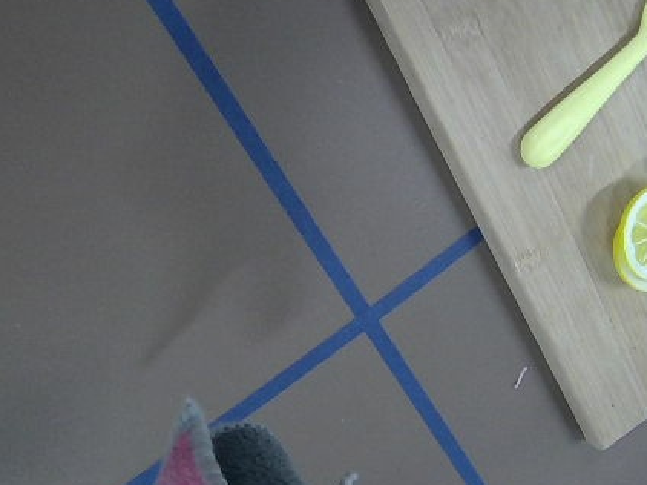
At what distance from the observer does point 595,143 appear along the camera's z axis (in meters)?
0.41

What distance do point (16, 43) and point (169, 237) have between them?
11.3 cm

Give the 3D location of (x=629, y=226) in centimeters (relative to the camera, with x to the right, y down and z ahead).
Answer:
(16.8, -0.9, 40.1)

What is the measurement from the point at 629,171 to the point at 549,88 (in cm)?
7.3

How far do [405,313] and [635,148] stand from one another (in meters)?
0.16

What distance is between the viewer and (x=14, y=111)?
32.3 centimetres

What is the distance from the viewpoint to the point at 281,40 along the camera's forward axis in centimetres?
35.5

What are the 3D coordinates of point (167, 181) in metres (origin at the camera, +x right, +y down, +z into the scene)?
(-0.077, -0.030, 0.351)

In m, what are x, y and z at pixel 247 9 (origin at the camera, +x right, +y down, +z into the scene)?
(-0.037, -0.112, 0.347)

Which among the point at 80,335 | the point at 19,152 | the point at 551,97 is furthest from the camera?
the point at 551,97

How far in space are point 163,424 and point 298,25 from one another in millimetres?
218

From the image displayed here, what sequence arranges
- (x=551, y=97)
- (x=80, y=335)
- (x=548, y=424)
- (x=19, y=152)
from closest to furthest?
1. (x=19, y=152)
2. (x=80, y=335)
3. (x=551, y=97)
4. (x=548, y=424)

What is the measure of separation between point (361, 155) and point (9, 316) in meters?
0.20

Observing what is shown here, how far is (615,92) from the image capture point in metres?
0.40

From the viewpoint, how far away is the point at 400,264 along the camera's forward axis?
400mm

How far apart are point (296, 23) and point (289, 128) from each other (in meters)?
0.05

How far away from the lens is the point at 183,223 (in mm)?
357

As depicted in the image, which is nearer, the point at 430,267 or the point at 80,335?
the point at 80,335

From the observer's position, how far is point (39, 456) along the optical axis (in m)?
0.36

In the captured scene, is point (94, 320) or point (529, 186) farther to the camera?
point (529, 186)

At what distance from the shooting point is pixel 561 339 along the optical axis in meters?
0.43

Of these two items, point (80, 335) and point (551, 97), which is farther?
point (551, 97)

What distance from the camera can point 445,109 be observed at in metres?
0.38
